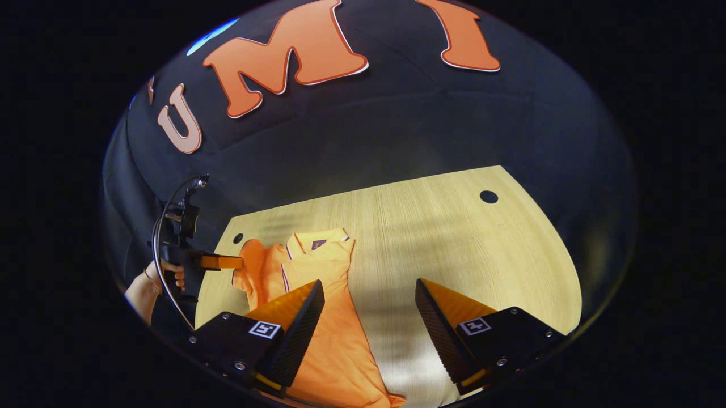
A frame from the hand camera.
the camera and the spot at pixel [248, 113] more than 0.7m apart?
No.
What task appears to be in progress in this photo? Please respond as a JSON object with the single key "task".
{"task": "handling a garment laid on a table, possibly to fold it"}
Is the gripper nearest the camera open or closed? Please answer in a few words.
It is open.
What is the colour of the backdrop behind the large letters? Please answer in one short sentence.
The backdrop is black.
